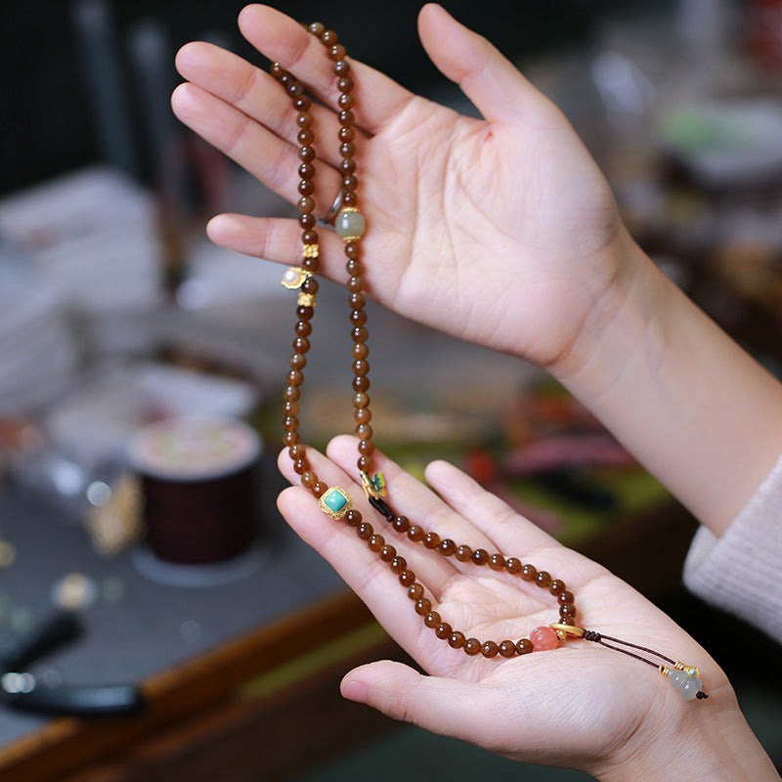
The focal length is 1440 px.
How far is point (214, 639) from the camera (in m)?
0.65
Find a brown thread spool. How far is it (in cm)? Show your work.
Pixel: (197, 488)
Edge pixels: (190, 418), (205, 563)
Apparent size = sqrt((205 - 190)^2 + (563 - 418)^2) = 146 px
True size: about 7.0 cm
Distance from the camera = focal length * true size / apparent size = 1440 * 7.0 / 146 = 69.0 cm
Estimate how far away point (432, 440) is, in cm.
79.8
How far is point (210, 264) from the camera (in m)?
0.91
